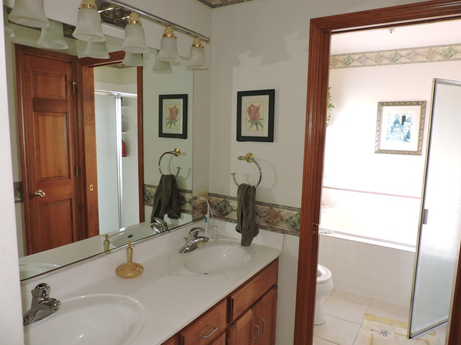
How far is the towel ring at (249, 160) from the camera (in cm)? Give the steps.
Edge pixels: (253, 155), (253, 186)
True size ≈ 19.7 cm
Size in the image = 186 - 155 = 31 px
Focal length ≈ 320 px
Depth = focal length · true size / size in the image = 320 · 19.7 / 31 = 203.4 cm
